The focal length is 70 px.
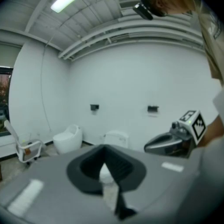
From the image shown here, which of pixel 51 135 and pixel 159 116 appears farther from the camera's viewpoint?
pixel 51 135

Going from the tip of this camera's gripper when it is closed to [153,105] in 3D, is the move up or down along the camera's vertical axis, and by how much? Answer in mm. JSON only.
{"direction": "up", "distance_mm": 163}

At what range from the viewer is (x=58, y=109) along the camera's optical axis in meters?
1.491

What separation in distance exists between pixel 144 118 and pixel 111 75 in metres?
1.042

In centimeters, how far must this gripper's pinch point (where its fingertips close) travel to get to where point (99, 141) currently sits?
153.5

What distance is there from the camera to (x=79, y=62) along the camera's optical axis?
58.69 inches

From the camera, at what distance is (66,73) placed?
156.4cm

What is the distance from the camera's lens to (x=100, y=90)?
134.8 cm

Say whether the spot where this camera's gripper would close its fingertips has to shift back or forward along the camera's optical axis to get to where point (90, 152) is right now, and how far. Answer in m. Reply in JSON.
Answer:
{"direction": "back", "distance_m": 0.034}

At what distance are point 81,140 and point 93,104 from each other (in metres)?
0.876

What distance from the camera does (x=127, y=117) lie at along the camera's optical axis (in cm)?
122.3

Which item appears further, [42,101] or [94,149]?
[42,101]

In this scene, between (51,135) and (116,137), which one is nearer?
(116,137)

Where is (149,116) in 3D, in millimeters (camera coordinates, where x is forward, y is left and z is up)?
(1095, -663, -71)

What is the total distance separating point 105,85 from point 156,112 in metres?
1.076

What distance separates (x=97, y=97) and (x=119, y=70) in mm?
732

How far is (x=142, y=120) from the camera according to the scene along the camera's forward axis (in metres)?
1.142

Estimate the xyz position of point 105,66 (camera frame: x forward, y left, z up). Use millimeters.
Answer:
(1267, 116, 997)

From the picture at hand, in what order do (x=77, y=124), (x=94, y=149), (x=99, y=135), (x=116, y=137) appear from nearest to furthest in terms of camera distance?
(x=94, y=149) < (x=116, y=137) < (x=99, y=135) < (x=77, y=124)

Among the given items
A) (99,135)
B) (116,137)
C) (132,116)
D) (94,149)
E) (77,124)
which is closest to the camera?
(94,149)

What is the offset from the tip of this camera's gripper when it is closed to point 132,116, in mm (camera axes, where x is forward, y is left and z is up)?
(1084, -378, -21)

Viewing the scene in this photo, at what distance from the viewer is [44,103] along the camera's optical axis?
3.629 feet

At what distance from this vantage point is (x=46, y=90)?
111.9 cm

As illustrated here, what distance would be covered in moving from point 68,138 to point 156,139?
4.423 feet

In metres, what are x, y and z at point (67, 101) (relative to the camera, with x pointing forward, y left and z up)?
(1.723, 1.322, 0.333)

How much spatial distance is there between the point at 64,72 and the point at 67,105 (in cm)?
102.2

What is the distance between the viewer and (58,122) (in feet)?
4.834
